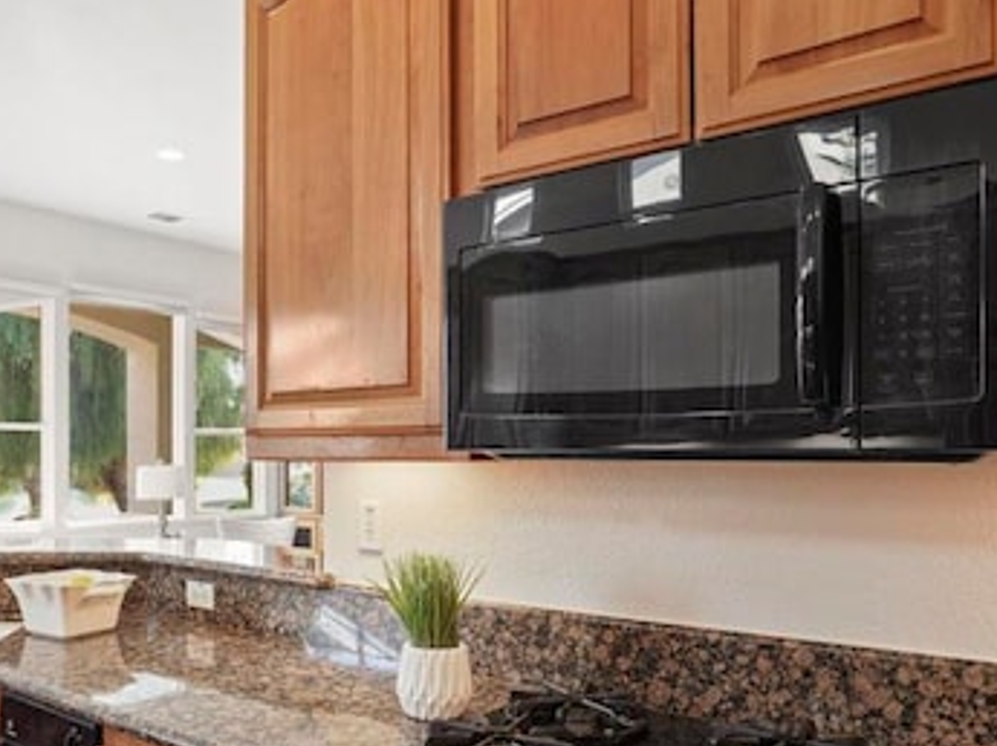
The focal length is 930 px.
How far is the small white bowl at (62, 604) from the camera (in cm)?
232.2
